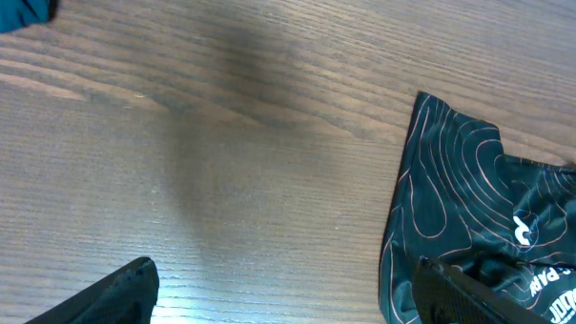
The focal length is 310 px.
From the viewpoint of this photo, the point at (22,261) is 8.2 inches away.
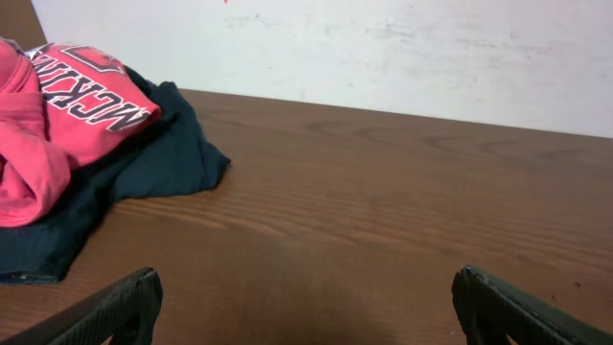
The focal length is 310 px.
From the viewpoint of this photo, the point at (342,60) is 22.0 inches away.
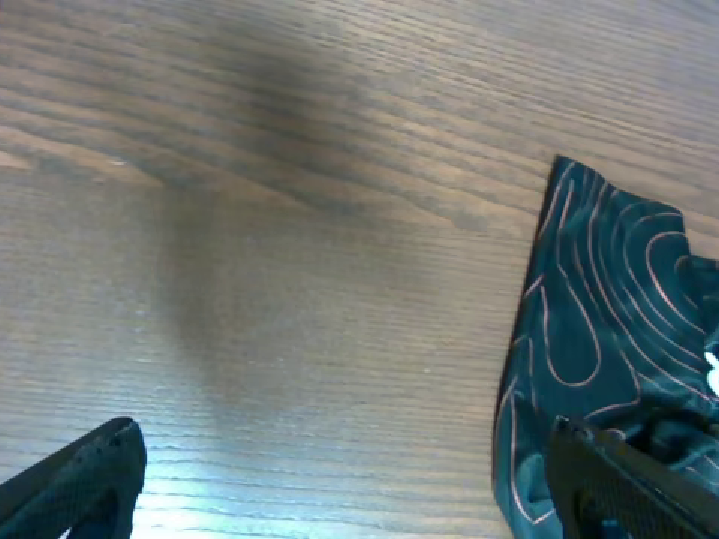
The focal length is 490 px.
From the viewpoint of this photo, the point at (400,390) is 10.4 inches away.
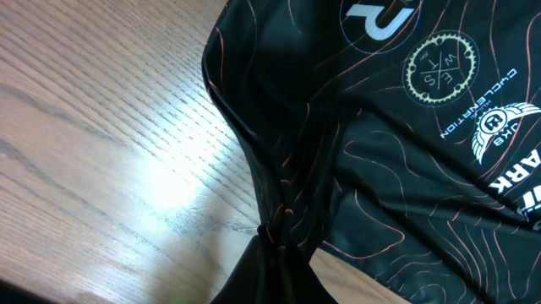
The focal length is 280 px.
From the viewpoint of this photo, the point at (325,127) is 7.2 inches away.
